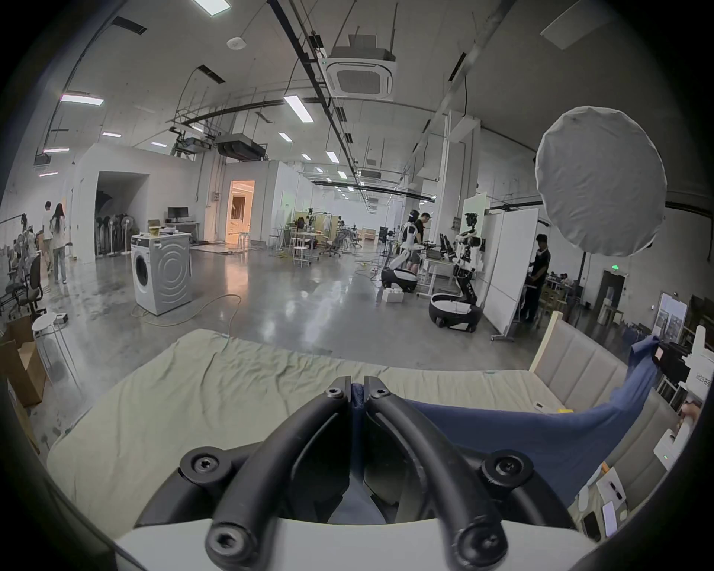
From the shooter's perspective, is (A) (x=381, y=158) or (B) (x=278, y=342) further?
(A) (x=381, y=158)

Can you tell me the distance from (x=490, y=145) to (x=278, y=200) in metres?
7.252

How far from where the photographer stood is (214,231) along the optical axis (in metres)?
6.057

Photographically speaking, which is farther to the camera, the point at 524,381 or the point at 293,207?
the point at 293,207

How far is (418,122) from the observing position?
5.006 metres

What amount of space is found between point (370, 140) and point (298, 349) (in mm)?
7216

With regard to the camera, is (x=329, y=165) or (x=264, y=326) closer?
(x=264, y=326)

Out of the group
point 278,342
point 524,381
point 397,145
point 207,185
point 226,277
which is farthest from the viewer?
point 397,145

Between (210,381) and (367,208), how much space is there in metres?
6.938

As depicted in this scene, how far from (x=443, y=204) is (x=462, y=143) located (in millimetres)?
2062

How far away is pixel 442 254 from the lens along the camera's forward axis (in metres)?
2.827

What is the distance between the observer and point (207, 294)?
98.09 inches

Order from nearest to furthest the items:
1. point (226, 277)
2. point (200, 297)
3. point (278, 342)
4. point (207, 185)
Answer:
point (278, 342), point (200, 297), point (226, 277), point (207, 185)

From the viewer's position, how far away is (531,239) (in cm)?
202.3

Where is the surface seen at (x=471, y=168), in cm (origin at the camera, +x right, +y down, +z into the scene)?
(330.5, -340.6, 493.5)

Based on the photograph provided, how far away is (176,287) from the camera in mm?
1830

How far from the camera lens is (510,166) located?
5334 mm

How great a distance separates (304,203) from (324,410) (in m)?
7.780

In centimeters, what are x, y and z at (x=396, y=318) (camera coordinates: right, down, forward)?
(52.7, 43.3, 281.2)

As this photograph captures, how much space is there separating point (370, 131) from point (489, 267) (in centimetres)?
581.4

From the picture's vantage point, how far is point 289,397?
0.673 metres

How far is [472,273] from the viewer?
2.445m

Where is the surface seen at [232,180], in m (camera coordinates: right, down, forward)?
(-4.303, -3.651, 5.891)
